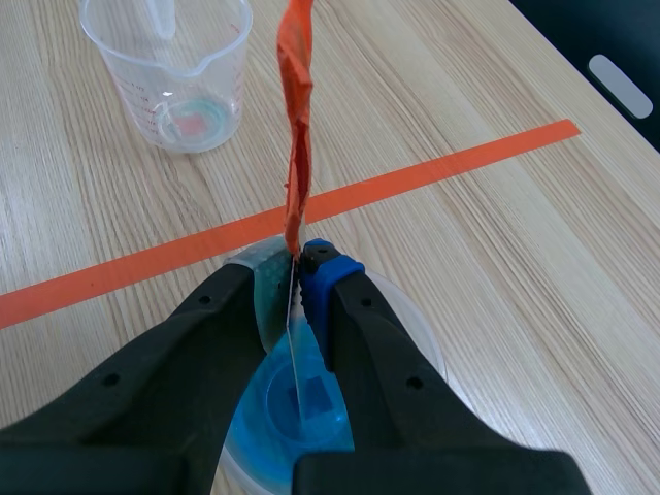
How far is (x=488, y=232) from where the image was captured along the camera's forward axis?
30.0cm

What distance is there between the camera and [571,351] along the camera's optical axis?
10.45 inches

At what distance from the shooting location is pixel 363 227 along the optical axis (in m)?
0.28

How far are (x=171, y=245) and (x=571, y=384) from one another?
0.887 feet

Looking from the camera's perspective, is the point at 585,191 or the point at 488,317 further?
the point at 585,191

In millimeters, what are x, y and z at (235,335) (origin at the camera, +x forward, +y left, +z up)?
(93, 23, -21)

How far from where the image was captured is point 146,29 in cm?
30.3

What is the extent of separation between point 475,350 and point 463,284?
0.148 ft

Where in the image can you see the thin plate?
(295, 345)

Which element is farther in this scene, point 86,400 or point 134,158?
point 134,158

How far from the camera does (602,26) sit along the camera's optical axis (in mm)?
510

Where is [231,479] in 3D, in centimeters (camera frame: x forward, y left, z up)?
(20.4, 5.4, -11.9)

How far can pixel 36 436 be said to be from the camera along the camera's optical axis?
0.05 metres

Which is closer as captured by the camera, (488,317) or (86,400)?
(86,400)

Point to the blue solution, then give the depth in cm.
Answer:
(299, 406), 20.6 cm

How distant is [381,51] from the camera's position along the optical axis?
0.38 m

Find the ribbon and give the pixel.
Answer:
[297,124]

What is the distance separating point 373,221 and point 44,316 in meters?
0.21

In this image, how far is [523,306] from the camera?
0.28 metres

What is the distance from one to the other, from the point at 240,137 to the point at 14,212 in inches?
6.07
